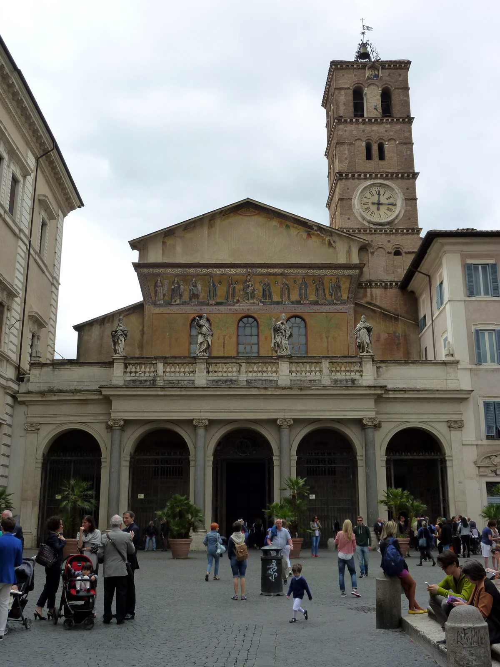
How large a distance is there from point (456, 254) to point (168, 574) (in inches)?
674

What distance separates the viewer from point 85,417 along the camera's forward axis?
25.6 m

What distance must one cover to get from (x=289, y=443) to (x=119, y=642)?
54.3 ft

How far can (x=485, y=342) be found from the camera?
1036 inches

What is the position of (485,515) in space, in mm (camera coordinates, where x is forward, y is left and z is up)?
(22984, -7958, -6143)

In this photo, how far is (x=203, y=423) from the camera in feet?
81.3

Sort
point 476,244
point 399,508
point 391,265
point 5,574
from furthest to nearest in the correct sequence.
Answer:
1. point 391,265
2. point 476,244
3. point 399,508
4. point 5,574

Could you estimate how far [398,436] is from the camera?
28.1m

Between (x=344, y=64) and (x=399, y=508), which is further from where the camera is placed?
(x=344, y=64)

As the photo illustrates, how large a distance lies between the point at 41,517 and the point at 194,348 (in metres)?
9.34

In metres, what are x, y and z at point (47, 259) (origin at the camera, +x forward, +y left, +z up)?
(28.81, 8.58, 3.13)

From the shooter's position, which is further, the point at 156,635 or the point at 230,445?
the point at 230,445

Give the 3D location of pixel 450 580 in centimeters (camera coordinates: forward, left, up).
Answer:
(815, -240, -296)

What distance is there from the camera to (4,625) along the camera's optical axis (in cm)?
867

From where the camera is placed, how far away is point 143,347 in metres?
29.9

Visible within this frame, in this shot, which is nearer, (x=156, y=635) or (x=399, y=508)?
(x=156, y=635)

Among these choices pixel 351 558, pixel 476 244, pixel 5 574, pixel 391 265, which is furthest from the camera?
pixel 391 265

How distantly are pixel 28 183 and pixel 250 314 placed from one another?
34.9ft

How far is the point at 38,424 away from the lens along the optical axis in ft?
83.9

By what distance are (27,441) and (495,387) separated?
17.8 meters

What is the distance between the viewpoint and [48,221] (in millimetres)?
29078

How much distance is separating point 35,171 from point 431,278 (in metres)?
17.1

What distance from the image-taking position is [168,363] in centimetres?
2539
